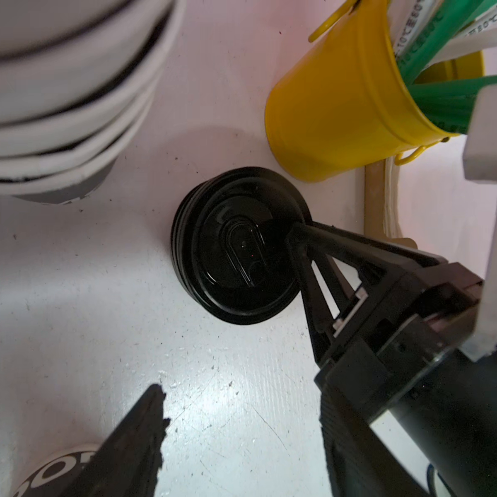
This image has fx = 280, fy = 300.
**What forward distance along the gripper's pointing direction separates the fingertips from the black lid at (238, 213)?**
10.6 centimeters.

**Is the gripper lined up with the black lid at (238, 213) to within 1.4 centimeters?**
No.

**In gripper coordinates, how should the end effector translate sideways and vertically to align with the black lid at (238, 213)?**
Left by 0.2 centimeters, then up by 2.4 centimeters.

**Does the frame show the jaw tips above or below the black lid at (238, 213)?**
Below.

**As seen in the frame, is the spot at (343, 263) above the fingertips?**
Yes.

